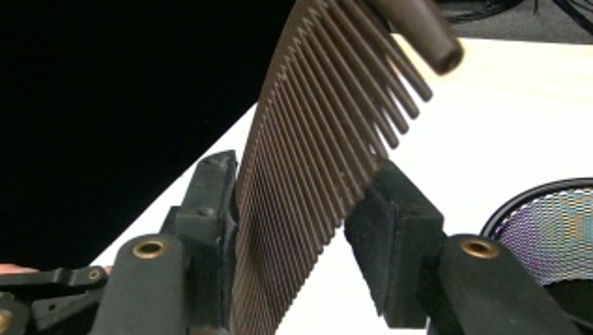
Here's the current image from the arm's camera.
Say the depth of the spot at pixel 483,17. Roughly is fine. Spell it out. One thousand five hundred thirty-five millimetres.
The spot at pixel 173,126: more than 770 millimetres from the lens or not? Yes.
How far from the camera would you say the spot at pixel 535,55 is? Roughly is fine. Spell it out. Four hundred thirty-one millimetres.
